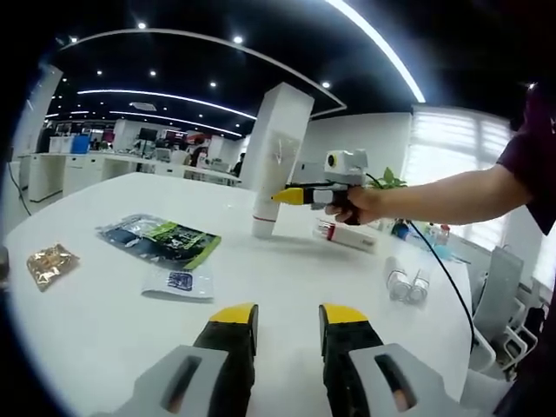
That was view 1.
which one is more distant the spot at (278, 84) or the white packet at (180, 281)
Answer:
The spot at (278, 84).
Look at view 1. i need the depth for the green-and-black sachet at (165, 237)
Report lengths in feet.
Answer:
About 0.6 ft.
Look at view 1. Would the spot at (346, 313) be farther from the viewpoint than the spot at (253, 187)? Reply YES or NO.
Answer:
NO.
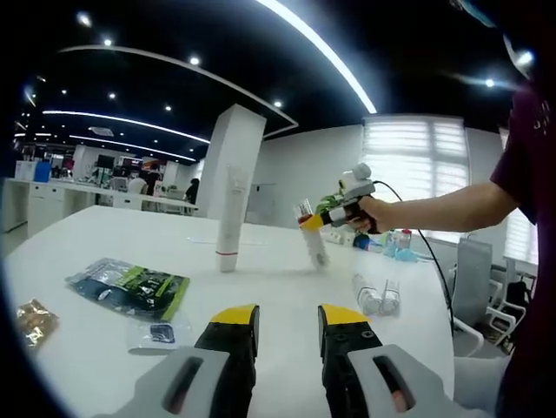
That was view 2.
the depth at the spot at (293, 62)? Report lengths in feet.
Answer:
About 5.8 ft.
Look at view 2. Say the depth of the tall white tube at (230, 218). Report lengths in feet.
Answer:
About 1.0 ft.
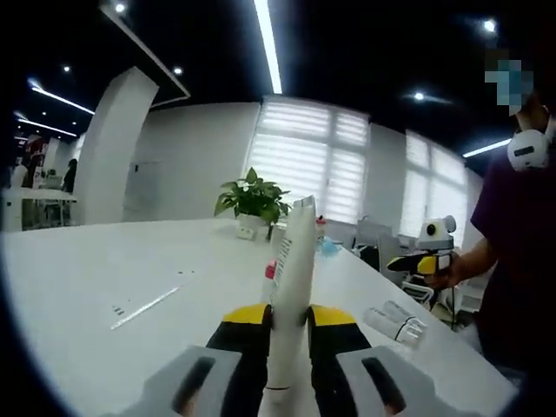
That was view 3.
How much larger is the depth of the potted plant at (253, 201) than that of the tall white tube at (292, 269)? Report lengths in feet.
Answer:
About 2.8 ft.
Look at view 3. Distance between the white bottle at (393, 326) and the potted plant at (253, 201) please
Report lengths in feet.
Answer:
About 2.8 ft.
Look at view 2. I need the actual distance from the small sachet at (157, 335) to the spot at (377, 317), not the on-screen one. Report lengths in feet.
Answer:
About 0.9 ft.
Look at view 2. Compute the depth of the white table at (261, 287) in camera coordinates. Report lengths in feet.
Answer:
About 0.9 ft.
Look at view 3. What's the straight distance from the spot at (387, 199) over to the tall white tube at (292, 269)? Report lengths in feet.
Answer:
About 8.9 ft.
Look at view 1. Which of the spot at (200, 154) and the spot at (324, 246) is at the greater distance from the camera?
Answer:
The spot at (200, 154).
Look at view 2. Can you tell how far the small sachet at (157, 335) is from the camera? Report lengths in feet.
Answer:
About 0.3 ft.
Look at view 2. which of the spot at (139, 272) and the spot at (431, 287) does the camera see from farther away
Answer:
The spot at (431, 287).
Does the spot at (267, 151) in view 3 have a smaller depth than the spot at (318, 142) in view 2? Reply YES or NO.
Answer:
YES.
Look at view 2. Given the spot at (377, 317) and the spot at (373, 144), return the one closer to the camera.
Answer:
The spot at (377, 317).
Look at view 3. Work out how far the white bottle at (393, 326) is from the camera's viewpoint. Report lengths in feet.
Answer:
About 0.7 ft.
